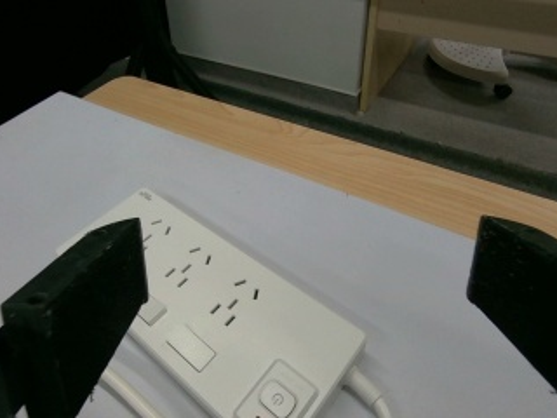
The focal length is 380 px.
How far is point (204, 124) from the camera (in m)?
0.454
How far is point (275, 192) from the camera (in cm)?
33.8
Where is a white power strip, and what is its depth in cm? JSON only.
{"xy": [260, 352], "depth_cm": 21.4}
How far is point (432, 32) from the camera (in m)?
1.184
